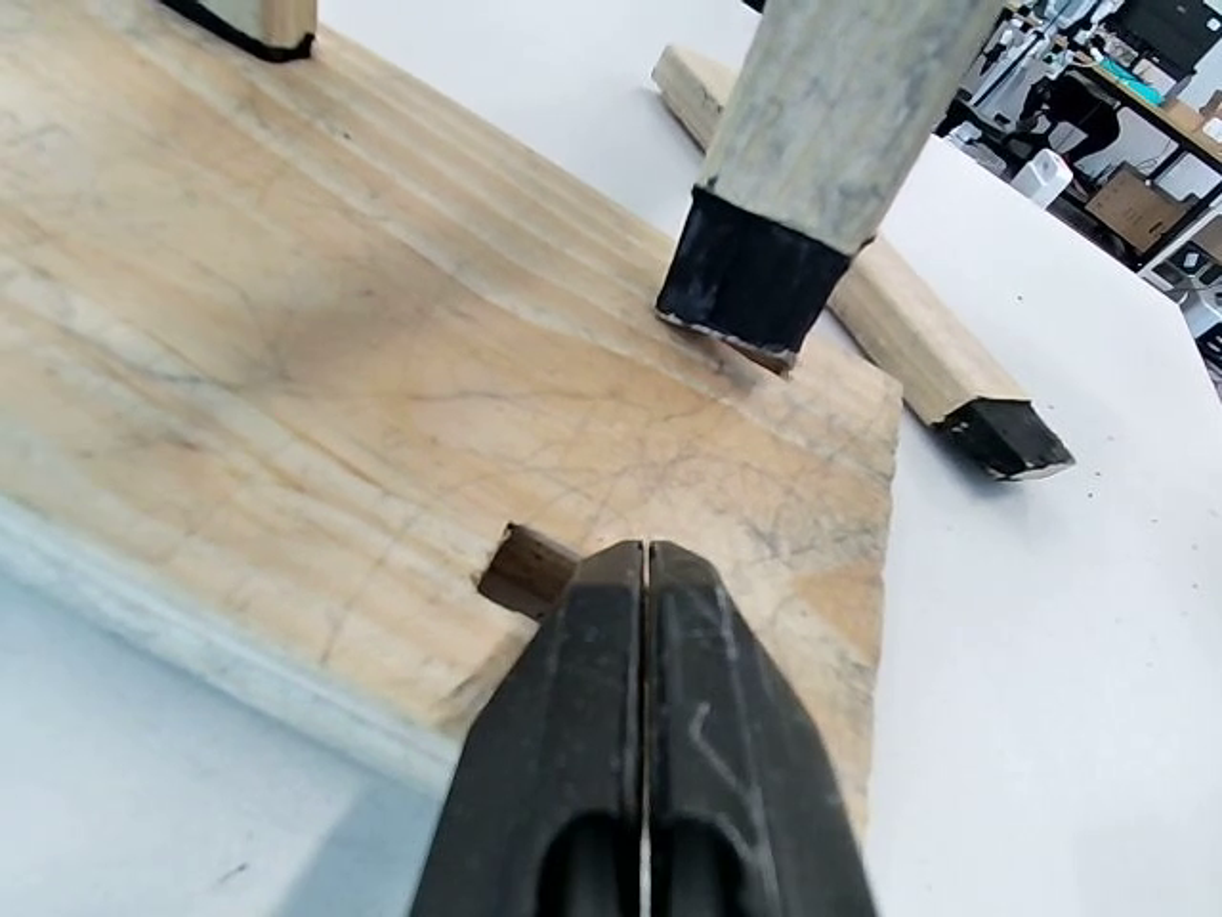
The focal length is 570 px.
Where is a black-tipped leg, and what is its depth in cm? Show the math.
Location: (800, 170)
Opposite edges: (729, 101), (894, 196)
Size in pixels = sqrt((894 - 729)^2 + (196 - 101)^2) = 190 px
Physical size: about 4.5 cm
Depth = focal length * physical size / size in pixels = 570 * 4.5 / 190 = 13.5 cm
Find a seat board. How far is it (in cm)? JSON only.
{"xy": [344, 325], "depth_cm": 10.7}
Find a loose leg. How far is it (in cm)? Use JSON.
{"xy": [936, 352], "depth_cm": 21.1}
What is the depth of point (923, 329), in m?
0.22
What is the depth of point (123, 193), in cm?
10.4
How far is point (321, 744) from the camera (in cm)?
7.7
